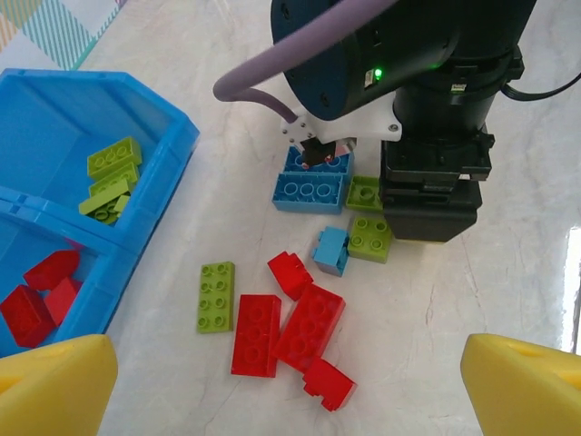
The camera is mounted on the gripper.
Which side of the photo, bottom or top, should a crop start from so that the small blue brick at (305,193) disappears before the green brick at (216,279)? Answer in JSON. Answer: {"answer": "top"}
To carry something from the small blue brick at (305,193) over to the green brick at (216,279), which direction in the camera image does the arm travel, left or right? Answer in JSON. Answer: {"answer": "left"}
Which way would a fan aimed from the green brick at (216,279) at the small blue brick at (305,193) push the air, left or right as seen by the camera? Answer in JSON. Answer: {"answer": "right"}
